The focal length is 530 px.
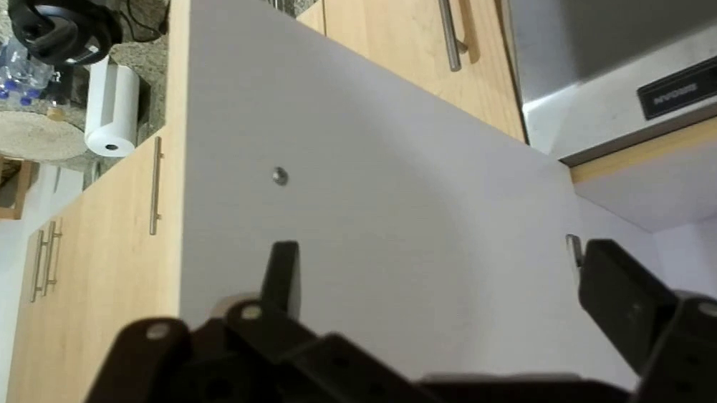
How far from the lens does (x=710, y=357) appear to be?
0.095 meters

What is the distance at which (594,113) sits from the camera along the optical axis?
0.467 m

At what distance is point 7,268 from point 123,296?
2364 millimetres

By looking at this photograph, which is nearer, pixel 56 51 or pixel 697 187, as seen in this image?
pixel 697 187

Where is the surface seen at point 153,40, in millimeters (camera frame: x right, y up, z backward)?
(-667, 524, -1703)

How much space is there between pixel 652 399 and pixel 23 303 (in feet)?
5.783

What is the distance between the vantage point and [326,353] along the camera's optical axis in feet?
0.306

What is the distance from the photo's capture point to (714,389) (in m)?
0.087

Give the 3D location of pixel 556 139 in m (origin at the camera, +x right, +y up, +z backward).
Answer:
(0.180, 0.056, -0.486)

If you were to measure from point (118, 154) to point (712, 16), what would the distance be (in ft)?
5.911

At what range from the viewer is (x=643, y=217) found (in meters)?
0.584

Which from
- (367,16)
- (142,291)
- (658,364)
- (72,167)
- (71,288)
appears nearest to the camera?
(658,364)

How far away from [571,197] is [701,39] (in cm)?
15.7

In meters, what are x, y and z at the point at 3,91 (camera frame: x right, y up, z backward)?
(-1.129, 0.350, -1.649)

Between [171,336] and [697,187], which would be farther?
[697,187]

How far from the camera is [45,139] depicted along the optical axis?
6.491ft

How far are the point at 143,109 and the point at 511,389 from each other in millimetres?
2061

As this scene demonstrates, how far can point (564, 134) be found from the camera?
0.481 m

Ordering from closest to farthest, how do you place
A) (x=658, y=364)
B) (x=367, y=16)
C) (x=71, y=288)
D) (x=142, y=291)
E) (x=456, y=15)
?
1. (x=658, y=364)
2. (x=456, y=15)
3. (x=367, y=16)
4. (x=142, y=291)
5. (x=71, y=288)

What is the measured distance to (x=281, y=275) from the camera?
132 mm

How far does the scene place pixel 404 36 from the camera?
645mm

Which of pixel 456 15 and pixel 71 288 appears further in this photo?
pixel 71 288

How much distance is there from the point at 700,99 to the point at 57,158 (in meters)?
2.267
